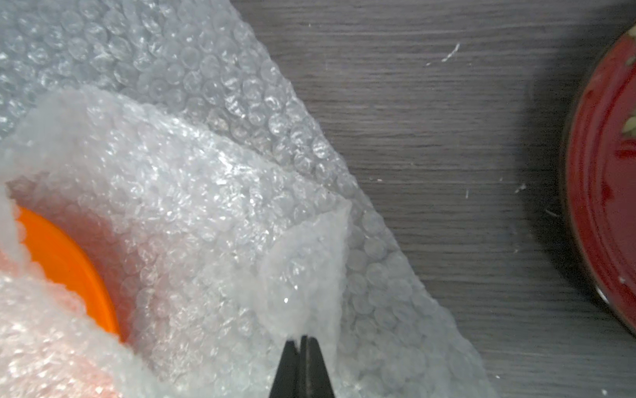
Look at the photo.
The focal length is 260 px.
What's the camera depth reading for the spot at (239,294) (metres)? Answer: Roughly 0.118 meters.
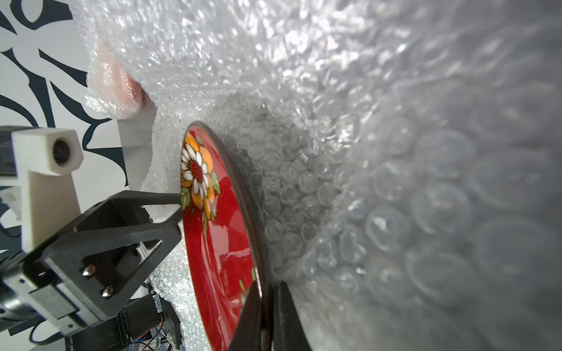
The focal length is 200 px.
What's the camera depth reading for the spot at (374,75) (metres)? Answer: Roughly 0.059 meters.
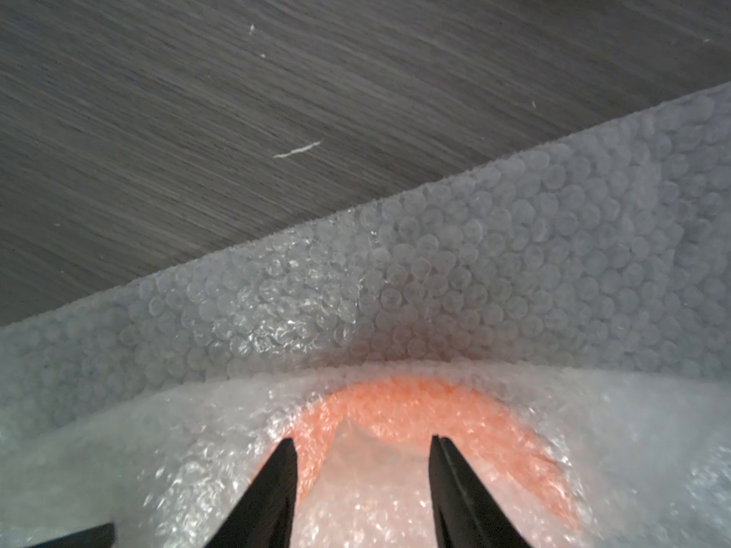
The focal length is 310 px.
What's the camera depth reading for the spot at (460,519) (metres)? Answer: Roughly 0.072 meters.
